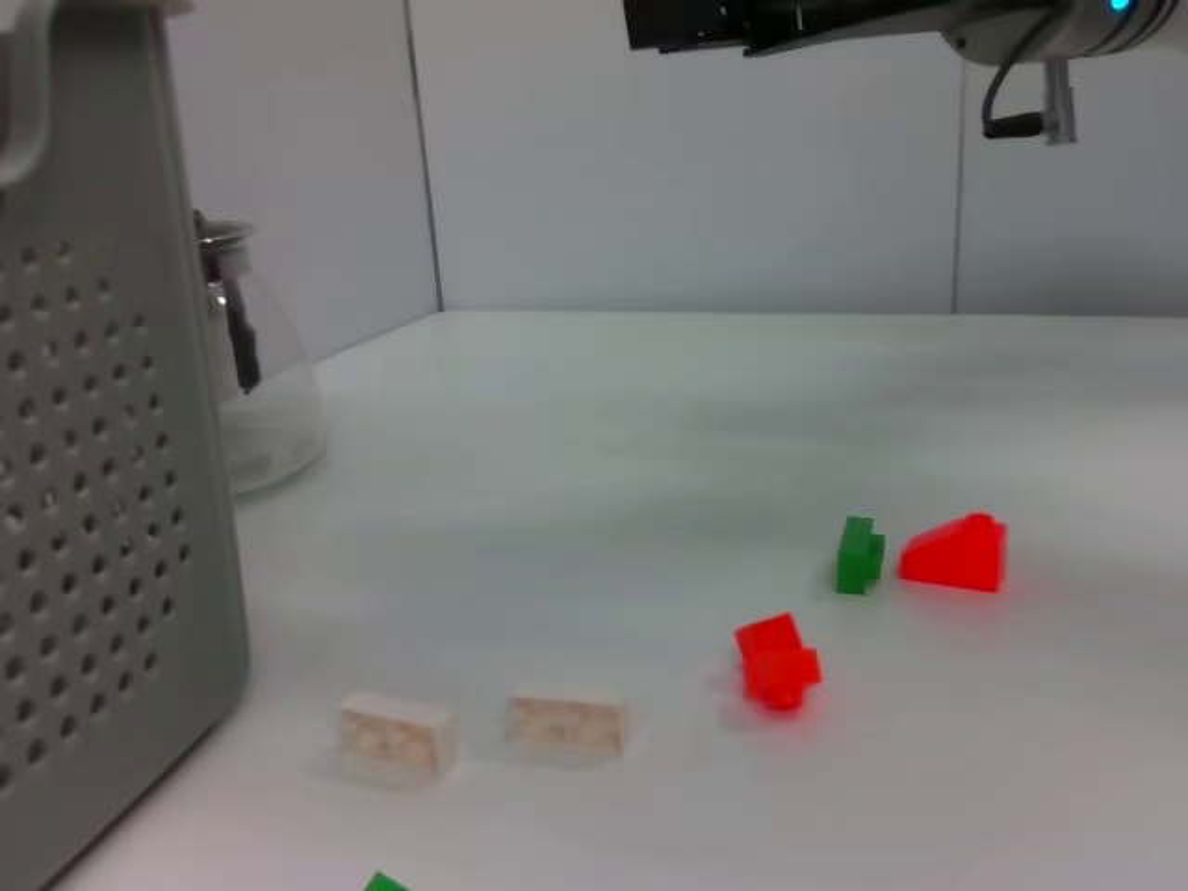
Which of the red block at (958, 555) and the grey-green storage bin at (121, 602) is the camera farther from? red block
